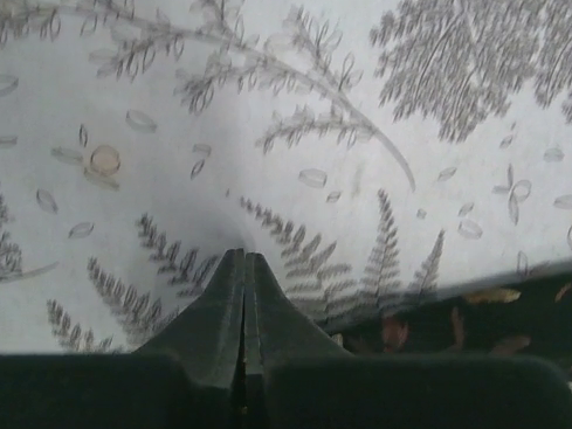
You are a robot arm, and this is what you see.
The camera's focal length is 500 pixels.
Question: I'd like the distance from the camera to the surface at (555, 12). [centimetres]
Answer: About 14.7 centimetres.

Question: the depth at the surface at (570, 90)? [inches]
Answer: About 6.3 inches.

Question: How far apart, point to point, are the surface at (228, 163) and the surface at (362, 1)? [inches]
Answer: About 2.2 inches.

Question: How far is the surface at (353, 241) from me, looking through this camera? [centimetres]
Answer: About 16.0 centimetres.

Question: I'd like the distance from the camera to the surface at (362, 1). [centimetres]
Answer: About 13.1 centimetres.

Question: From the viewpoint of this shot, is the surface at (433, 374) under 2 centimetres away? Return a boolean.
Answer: False

